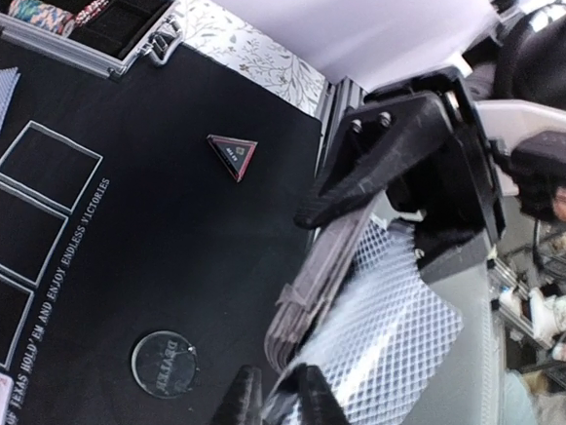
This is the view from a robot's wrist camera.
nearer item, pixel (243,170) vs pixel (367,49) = pixel (243,170)
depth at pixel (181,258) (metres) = 0.312
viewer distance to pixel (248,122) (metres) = 0.447
